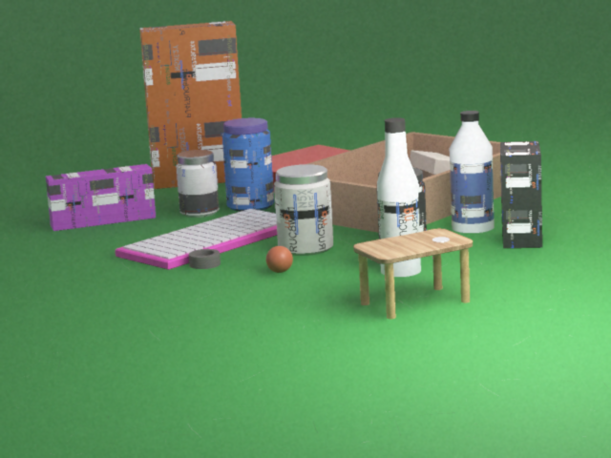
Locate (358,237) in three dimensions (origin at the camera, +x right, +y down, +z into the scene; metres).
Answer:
(0.086, 0.013, 2.536)

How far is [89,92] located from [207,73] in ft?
3.916

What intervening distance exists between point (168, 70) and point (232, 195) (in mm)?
309

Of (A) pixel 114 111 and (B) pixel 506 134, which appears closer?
(B) pixel 506 134

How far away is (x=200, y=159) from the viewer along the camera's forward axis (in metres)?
2.689

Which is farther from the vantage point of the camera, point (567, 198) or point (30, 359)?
point (567, 198)

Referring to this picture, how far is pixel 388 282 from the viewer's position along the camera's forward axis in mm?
2111

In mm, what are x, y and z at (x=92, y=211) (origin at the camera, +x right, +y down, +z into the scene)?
(-368, -30, 2692)

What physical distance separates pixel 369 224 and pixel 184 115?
1.720 ft

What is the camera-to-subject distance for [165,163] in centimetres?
293.2

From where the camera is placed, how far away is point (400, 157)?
227.8 cm

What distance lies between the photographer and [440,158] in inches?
106.49

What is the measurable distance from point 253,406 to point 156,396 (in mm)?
130

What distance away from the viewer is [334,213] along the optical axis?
2.612m

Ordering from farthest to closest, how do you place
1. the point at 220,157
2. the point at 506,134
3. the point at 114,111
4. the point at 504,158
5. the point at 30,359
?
1. the point at 114,111
2. the point at 506,134
3. the point at 220,157
4. the point at 504,158
5. the point at 30,359

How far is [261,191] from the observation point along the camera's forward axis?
2.726 meters

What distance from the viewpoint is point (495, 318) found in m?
2.103
